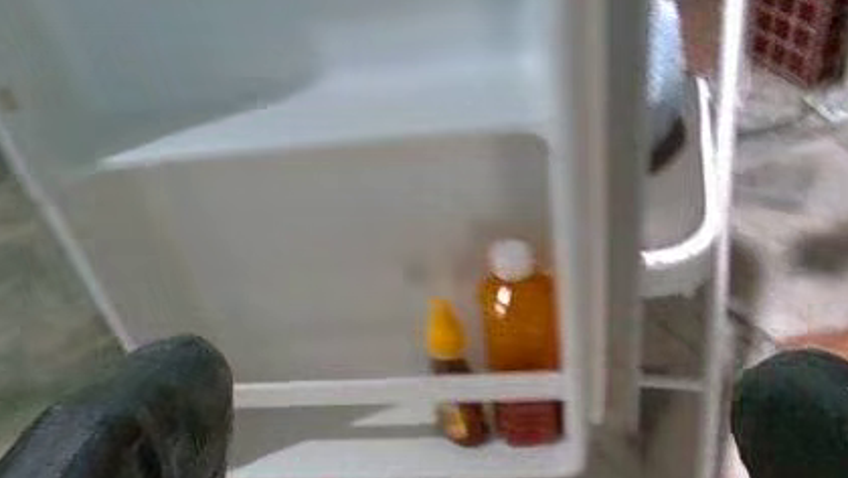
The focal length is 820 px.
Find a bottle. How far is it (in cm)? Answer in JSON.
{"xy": [521, 321], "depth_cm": 61.7}
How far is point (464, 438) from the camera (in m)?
0.713
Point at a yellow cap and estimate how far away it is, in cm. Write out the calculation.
Location: (444, 325)
Endpoints: (446, 300), (446, 359)
Span in pixels = 359 − 300 = 59 px
Real span ≈ 4.8 cm
Distance = focal length × real span / span in pixels = 820 × 4.8 / 59 = 66.7 cm
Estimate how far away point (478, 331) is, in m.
0.657
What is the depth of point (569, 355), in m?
0.611
